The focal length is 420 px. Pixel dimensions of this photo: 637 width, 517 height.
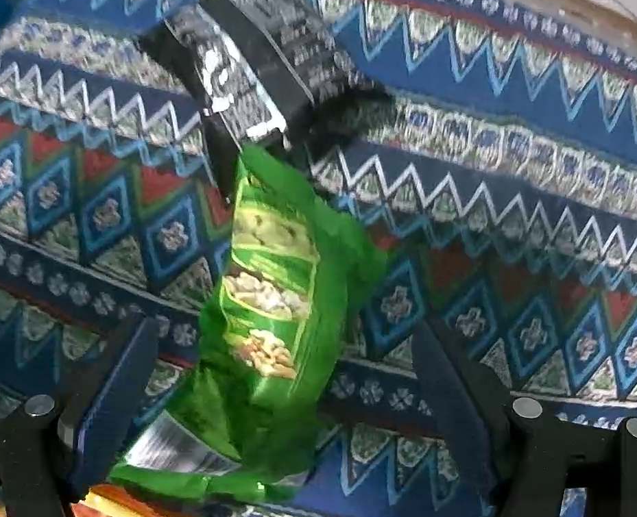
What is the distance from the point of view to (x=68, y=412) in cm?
6.9

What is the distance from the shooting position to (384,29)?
0.639ft

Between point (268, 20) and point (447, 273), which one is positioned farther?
point (447, 273)

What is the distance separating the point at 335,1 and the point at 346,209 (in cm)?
11.2

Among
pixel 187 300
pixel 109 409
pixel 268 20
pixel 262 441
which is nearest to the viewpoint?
pixel 109 409

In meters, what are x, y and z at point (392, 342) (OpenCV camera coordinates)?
(0.033, 0.038, 0.186)

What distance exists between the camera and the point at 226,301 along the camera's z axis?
137 mm

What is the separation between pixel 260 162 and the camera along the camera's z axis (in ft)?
0.487

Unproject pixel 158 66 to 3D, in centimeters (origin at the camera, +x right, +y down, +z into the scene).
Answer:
(-8.5, -10.2, 19.6)

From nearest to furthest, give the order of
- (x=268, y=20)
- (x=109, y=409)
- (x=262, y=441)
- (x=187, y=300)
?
1. (x=109, y=409)
2. (x=262, y=441)
3. (x=268, y=20)
4. (x=187, y=300)

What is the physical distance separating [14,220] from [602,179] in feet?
1.025

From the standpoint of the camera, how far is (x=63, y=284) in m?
0.179

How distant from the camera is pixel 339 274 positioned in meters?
0.145

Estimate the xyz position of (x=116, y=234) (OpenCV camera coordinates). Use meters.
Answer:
(-0.096, -0.010, 0.186)

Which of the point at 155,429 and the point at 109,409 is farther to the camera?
the point at 155,429

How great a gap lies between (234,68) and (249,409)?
0.134 m

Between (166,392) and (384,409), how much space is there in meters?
0.097

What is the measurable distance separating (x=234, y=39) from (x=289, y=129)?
0.049m

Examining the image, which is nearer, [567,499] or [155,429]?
[155,429]

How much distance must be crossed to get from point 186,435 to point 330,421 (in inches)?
2.85

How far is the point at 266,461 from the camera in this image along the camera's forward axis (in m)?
0.131

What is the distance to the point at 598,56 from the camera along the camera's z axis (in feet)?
0.594

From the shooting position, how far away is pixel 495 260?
18.9 cm
